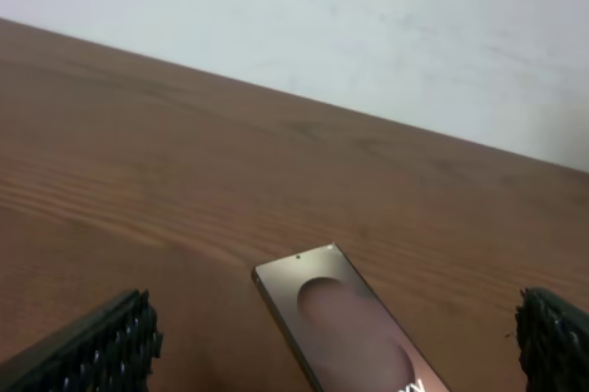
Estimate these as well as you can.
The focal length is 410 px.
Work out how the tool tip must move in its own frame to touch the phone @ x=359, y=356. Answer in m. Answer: right 0.016, then down 0.153, then forward 0.113
